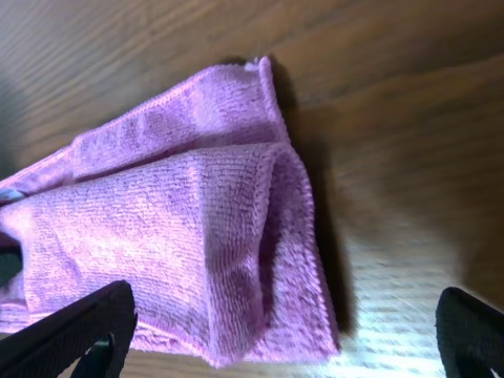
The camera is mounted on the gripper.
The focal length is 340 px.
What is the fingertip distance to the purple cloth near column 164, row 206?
~7.0 centimetres
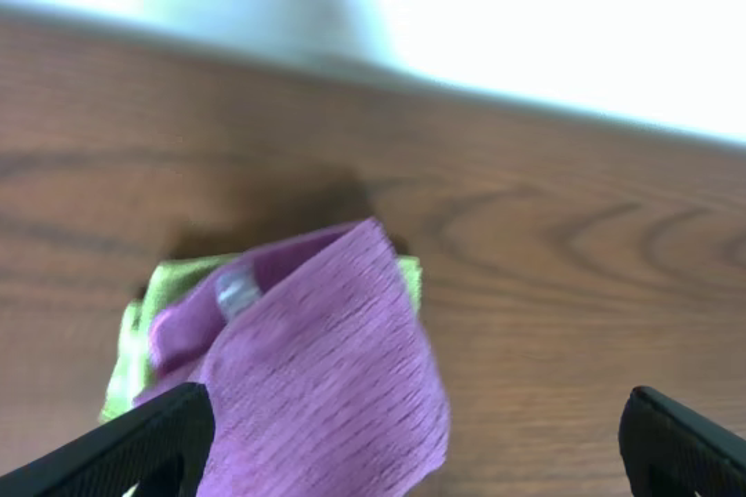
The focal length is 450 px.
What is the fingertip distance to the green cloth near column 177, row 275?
~17.9 centimetres
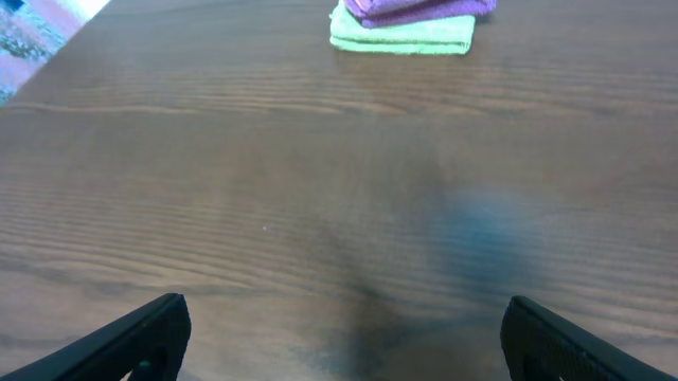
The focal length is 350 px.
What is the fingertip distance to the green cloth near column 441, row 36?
~33.9 centimetres
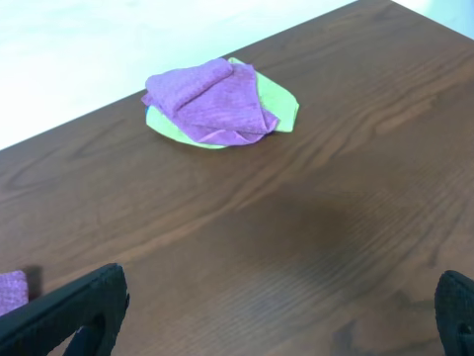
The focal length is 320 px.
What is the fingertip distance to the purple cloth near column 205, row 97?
~40.0 centimetres
